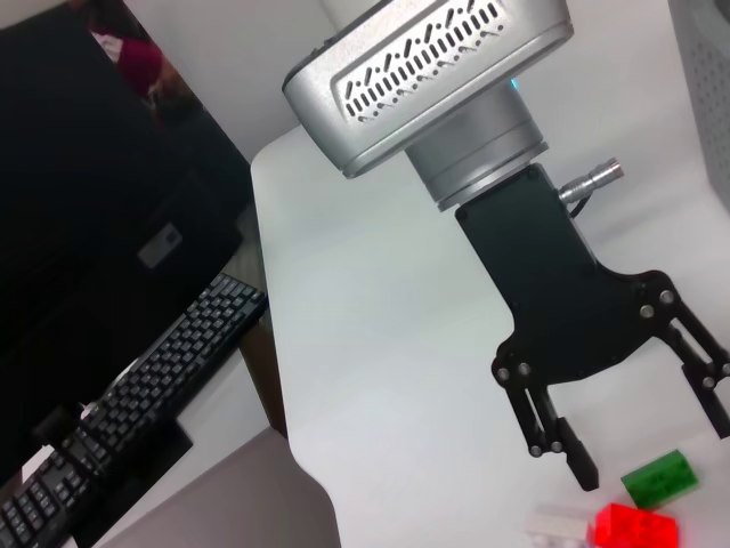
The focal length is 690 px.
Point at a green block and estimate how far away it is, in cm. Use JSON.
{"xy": [660, 477], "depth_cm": 33.7}
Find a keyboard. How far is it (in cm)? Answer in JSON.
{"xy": [138, 400], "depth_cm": 87.3}
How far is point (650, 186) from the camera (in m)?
0.463
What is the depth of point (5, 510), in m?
0.855
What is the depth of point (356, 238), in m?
0.576
